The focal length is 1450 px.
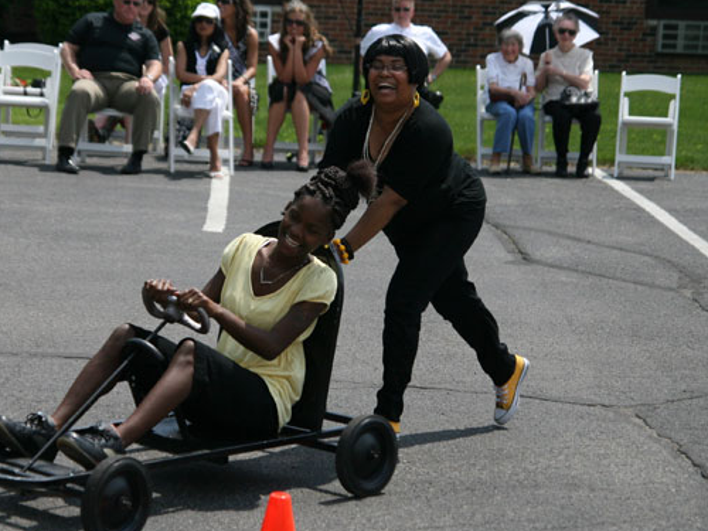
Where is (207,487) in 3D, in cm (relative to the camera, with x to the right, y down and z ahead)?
(-57, 86, 562)

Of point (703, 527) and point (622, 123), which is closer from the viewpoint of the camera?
point (703, 527)

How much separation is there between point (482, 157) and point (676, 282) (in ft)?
18.8

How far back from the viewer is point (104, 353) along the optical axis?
532 cm

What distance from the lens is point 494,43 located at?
25816 millimetres

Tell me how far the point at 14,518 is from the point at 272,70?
10.8 metres

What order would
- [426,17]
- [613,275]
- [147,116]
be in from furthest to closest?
[426,17] → [147,116] → [613,275]

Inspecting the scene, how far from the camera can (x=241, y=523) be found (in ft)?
17.0

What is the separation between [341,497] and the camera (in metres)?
5.56

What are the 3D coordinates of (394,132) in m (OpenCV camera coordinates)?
(0.17, -0.55, 6.03)

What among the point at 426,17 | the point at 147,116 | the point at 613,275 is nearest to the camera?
the point at 613,275

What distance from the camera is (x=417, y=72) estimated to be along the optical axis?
5.95 m

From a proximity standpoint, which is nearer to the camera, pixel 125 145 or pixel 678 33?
pixel 125 145

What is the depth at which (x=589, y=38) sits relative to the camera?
1680cm

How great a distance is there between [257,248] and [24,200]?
22.8 ft

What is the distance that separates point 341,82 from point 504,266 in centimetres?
1159

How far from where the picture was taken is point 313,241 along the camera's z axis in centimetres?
542

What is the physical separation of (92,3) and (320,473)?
16943 millimetres

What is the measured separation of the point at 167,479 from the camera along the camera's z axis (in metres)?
5.69

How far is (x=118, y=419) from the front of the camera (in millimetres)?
6287

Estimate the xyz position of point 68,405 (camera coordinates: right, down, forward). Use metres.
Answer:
(-1.03, 0.51, 5.22)

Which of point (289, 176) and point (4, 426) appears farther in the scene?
point (289, 176)

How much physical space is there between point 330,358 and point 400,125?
3.44ft
